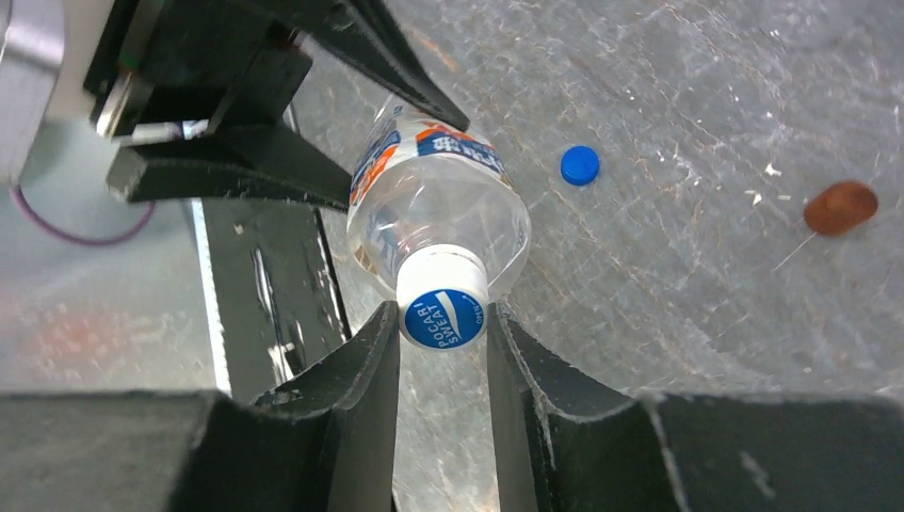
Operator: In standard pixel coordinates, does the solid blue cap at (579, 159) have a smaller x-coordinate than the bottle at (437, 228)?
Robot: no
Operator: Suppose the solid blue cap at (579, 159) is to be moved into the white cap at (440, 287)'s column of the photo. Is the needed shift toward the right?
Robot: no
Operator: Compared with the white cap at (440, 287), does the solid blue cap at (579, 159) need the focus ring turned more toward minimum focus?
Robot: no
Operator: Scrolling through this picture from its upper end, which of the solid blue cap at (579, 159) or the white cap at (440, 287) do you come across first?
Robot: the solid blue cap
